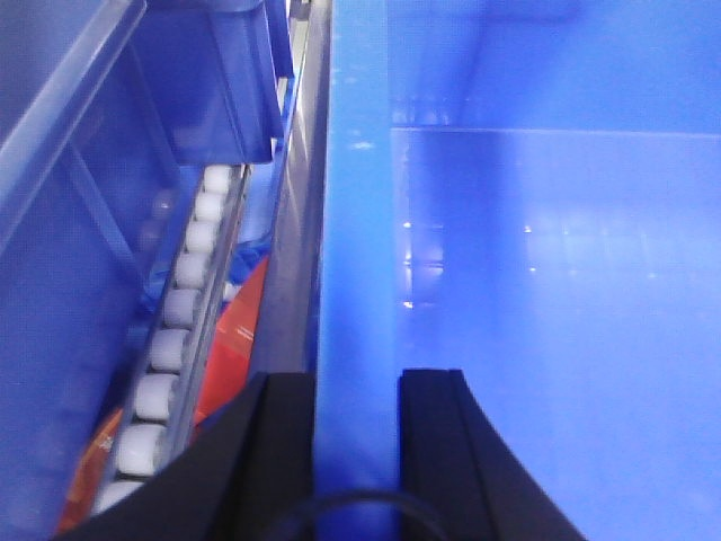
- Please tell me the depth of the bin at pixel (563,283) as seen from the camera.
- Somewhere near 293 mm.
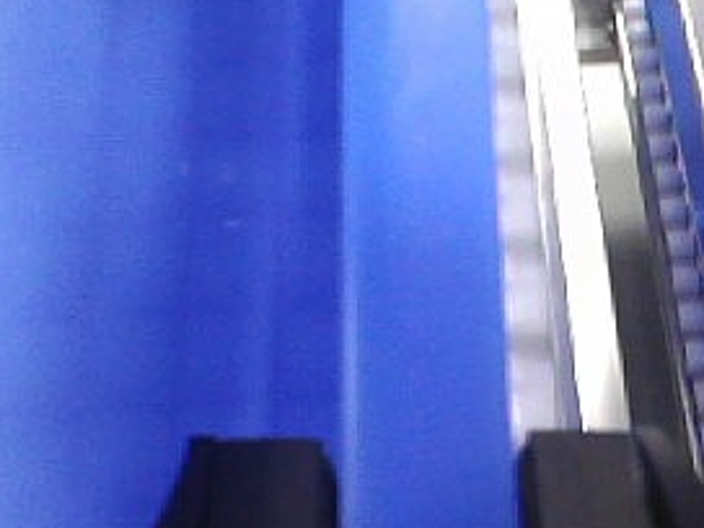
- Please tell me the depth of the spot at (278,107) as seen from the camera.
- Somewhere near 328 mm.
